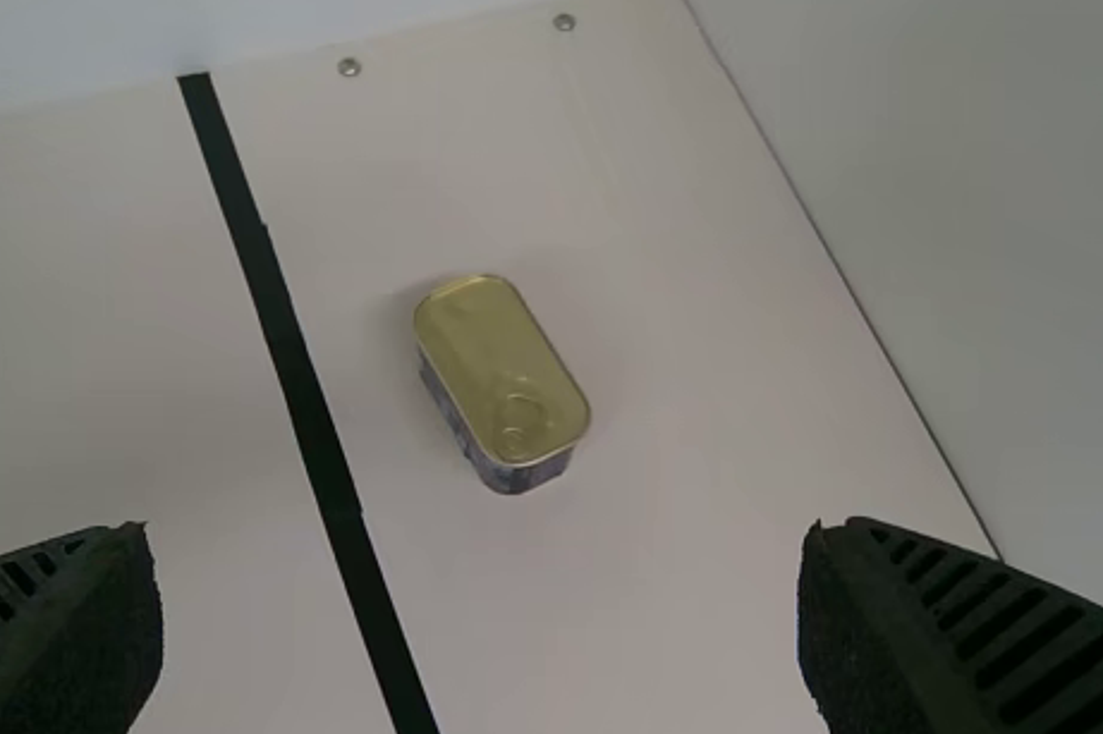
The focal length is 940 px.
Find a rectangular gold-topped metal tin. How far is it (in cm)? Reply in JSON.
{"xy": [510, 402], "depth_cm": 44.1}
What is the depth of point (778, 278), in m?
0.54
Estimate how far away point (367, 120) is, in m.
0.55
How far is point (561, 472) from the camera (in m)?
0.47
